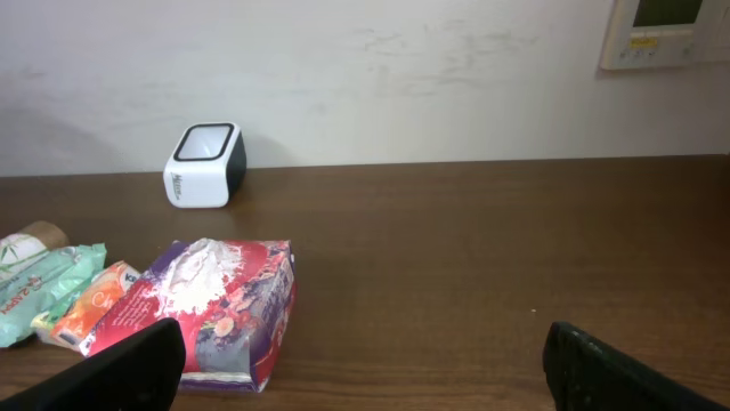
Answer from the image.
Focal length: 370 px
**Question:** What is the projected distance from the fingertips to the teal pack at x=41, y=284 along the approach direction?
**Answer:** 19.8 centimeters along the approach axis.

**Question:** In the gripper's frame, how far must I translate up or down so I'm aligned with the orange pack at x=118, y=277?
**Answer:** It's 11.7 centimeters down.

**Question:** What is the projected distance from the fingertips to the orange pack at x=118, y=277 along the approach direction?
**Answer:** 18.7 centimeters along the approach axis.

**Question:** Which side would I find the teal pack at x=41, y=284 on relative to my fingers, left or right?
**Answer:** Left, no doubt.

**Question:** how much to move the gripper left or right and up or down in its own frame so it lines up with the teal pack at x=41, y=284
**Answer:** It's 29.2 centimeters left and 13.4 centimeters down.

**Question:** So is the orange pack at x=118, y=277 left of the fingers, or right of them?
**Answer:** Looks like left.

